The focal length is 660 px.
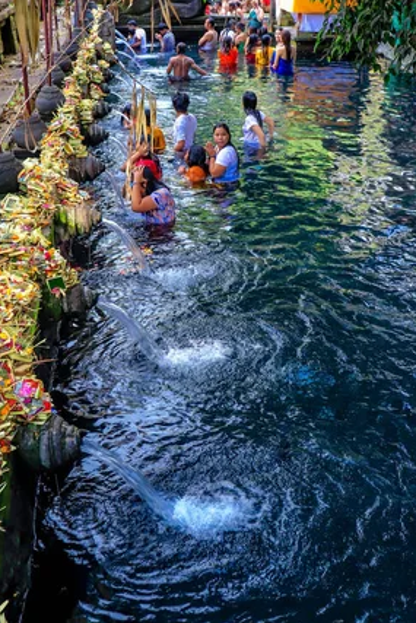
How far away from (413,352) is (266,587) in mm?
3763

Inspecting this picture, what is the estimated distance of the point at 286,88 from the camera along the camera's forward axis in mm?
21773

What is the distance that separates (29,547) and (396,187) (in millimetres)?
10199

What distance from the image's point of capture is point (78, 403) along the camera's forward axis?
6726 mm

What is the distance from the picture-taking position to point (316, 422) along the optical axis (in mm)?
6354

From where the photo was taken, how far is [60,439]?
458 cm

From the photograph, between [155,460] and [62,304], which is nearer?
[155,460]

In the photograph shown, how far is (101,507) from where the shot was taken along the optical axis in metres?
5.34

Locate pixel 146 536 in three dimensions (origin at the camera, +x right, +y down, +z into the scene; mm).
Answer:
(-480, 1759, 5040)

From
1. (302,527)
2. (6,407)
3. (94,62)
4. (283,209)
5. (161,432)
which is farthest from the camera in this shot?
(94,62)

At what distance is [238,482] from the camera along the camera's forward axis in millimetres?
5574

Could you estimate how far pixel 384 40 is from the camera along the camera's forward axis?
5.37 metres

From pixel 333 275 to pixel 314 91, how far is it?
13624 millimetres

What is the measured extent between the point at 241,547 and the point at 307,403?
2.07 meters

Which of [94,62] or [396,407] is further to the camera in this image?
[94,62]

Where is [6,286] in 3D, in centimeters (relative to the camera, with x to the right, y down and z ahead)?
(-161, -20, 530)

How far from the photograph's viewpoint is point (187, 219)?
459 inches

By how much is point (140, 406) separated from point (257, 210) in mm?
6111

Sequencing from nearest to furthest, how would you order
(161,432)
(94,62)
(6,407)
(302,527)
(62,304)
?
(6,407), (302,527), (161,432), (62,304), (94,62)

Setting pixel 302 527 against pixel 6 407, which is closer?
pixel 6 407

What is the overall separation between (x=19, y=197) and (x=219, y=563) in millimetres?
4657

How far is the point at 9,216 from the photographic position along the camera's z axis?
6916mm

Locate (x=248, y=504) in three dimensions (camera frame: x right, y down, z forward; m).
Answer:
(0.34, 1.59, 5.33)
